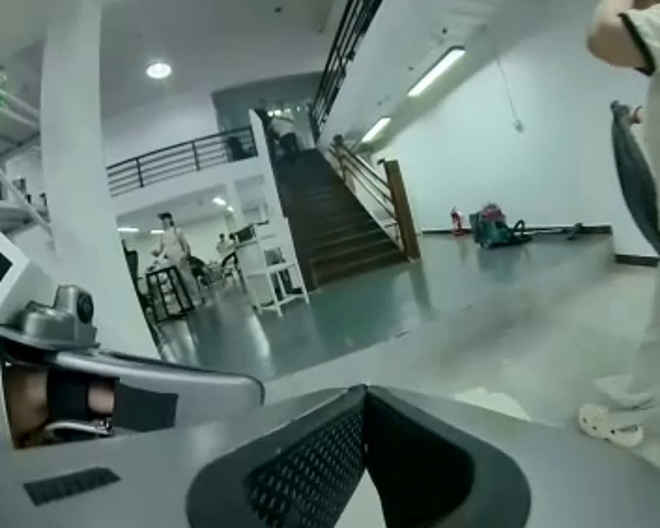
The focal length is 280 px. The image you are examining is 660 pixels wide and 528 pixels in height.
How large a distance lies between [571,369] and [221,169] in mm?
7215

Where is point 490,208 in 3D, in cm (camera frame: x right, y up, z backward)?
(171.9, 59.6, -270.0)

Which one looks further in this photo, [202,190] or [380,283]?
[202,190]

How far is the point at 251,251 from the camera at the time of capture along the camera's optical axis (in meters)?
2.924

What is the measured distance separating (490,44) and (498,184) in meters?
1.694

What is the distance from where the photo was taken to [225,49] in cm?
528.2

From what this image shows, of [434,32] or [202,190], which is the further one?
[202,190]

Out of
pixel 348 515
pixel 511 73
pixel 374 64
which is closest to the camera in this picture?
pixel 348 515

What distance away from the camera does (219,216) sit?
7450 mm

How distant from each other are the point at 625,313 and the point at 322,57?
765.3 cm

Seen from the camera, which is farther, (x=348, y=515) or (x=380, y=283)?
(x=380, y=283)

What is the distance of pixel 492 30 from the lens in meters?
2.263

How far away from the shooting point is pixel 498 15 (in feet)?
6.875

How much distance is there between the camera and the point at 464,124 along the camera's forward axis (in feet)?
10.806

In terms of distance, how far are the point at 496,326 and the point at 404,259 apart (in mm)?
1838

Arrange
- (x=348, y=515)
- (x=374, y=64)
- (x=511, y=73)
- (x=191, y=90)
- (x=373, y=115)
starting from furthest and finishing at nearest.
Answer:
1. (x=191, y=90)
2. (x=373, y=115)
3. (x=374, y=64)
4. (x=511, y=73)
5. (x=348, y=515)

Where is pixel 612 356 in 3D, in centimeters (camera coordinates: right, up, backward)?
(136.5, -47.8, -95.2)

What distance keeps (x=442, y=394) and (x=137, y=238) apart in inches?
321.81

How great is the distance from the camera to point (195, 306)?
433.5 centimetres

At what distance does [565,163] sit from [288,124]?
5.574 metres

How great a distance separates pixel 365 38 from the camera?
105.12 inches

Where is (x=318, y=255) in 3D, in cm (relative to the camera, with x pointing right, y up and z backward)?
(-14.4, 10.6, -357.4)

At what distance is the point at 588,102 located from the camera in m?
1.620
